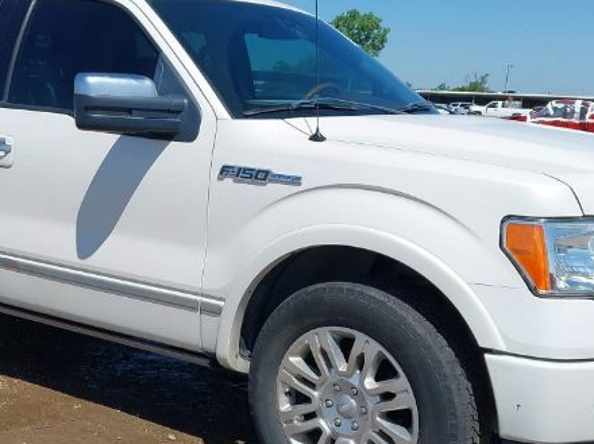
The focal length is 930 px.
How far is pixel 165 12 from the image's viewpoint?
414cm

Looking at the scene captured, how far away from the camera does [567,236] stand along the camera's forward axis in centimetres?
306

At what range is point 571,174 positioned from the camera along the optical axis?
3.16 metres

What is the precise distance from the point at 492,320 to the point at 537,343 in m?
0.16

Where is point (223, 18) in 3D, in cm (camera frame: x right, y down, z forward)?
(-35, -96, 438)

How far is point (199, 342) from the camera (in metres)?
3.78

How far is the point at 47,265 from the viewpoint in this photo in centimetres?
416

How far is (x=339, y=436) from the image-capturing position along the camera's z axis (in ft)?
11.3

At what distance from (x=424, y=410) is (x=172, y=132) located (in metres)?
1.48

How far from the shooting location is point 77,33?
4337 mm

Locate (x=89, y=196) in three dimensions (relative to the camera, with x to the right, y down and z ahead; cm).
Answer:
(-90, -11, 401)

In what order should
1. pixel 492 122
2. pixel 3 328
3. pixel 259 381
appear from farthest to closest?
pixel 3 328 > pixel 492 122 > pixel 259 381

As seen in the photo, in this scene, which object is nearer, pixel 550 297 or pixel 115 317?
pixel 550 297

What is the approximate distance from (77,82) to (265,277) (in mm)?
1051

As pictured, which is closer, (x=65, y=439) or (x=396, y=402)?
(x=396, y=402)

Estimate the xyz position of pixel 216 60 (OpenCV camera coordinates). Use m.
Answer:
(-0.35, -0.70, 4.05)

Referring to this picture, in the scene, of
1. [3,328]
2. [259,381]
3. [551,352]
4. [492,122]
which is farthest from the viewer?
[3,328]

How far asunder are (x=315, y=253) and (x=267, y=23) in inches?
58.4

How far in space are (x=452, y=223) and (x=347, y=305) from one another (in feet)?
1.55

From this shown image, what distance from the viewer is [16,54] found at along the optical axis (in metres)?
4.46

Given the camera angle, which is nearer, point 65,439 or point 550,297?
point 550,297

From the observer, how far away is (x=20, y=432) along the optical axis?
4.15m

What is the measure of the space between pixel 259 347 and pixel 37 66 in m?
1.84
